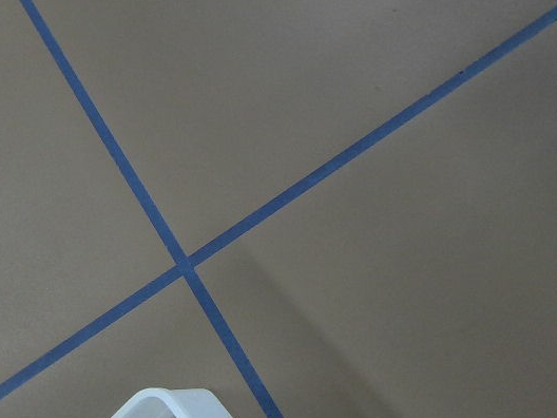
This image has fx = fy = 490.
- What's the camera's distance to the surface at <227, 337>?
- 0.364 meters
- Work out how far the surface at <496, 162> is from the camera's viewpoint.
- 0.370 meters
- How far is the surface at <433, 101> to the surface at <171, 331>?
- 0.269 meters
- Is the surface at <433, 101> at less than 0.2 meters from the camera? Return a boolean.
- False
